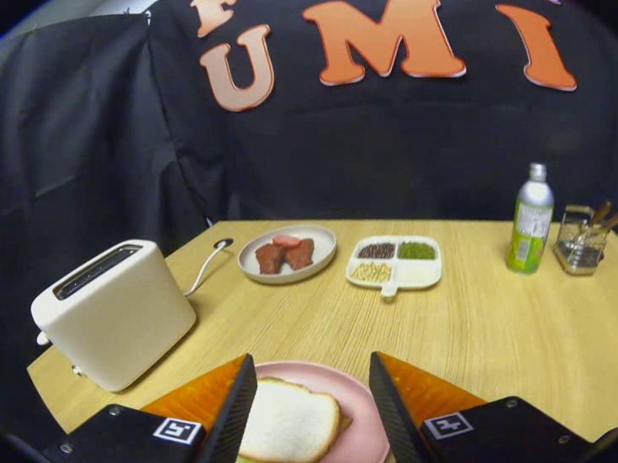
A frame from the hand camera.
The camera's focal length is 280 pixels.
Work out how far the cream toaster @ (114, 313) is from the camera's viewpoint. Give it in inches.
About 10.4 in.
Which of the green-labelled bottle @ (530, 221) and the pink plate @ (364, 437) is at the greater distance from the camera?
The green-labelled bottle.
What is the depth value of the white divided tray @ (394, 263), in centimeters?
About 45.0 cm.
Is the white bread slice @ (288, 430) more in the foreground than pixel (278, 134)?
Yes.
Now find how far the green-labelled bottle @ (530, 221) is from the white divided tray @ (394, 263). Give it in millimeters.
About 240 mm.
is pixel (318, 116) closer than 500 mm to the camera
No.
